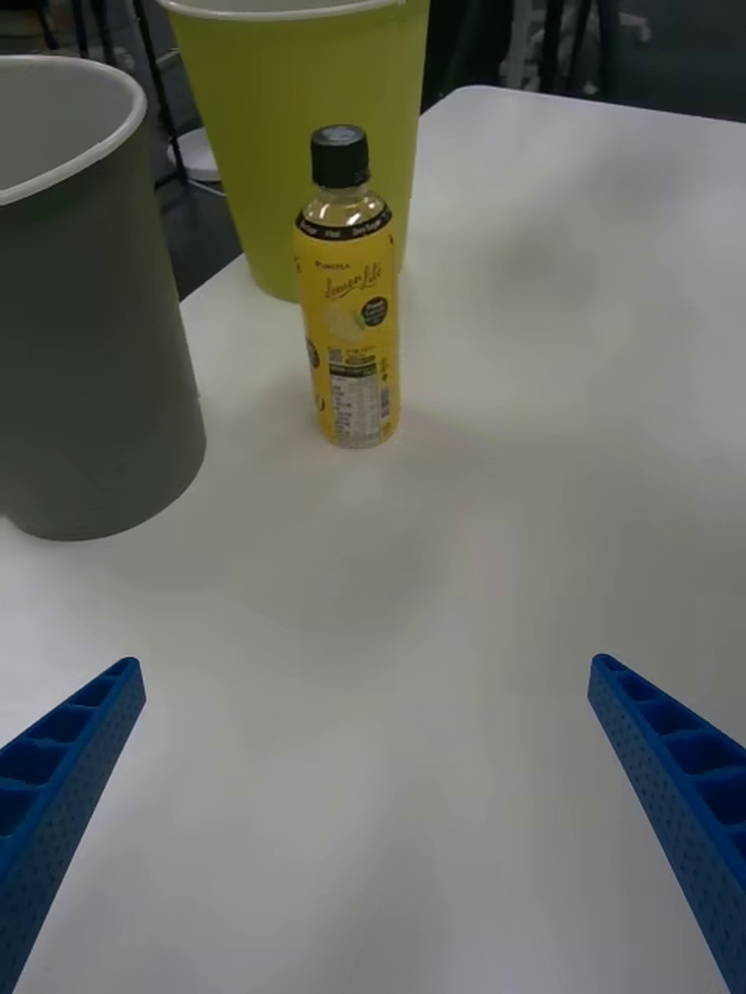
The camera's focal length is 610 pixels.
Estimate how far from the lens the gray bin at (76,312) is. The gray bin at (76,312) is at a depth of 0.293 m.
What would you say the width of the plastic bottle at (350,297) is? In reality, the plastic bottle at (350,297) is 0.057 m wide.
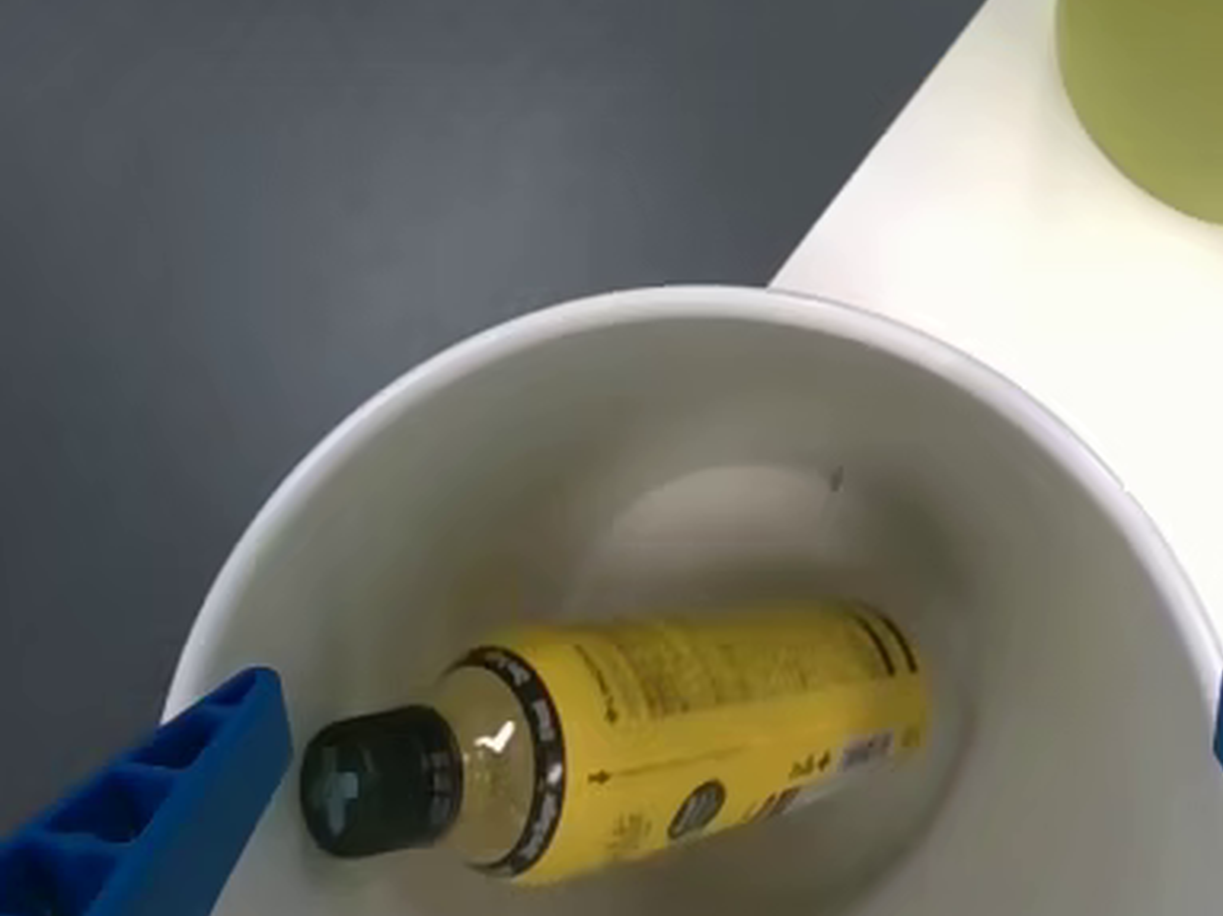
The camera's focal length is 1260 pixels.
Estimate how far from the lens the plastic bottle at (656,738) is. The plastic bottle at (656,738) is at a depth of 0.311 m.
